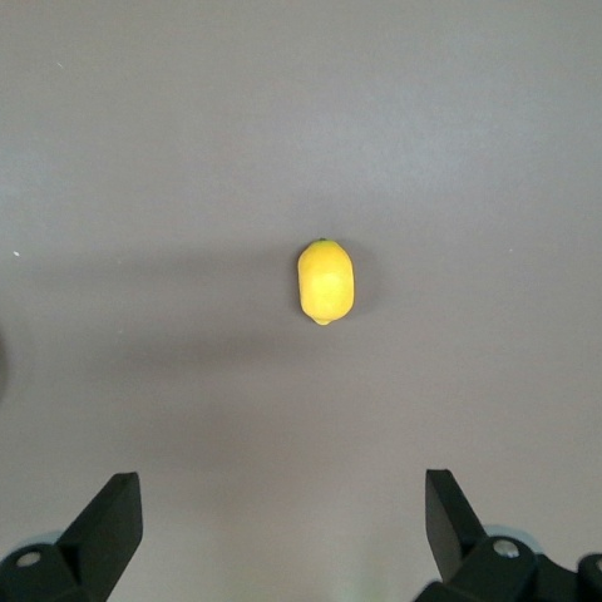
I'd like the distance from the camera to the lemon. Report lengths in mm. Roughly is fine. Number only.
Answer:
494
how long is the thing, the lemon
Report lengths in mm. Roughly is fine. Number only.
Answer:
88
How wide should I open the fingers to get around the lemon? Report lengths in mm. Roughly is fine. Number only.
Answer:
57
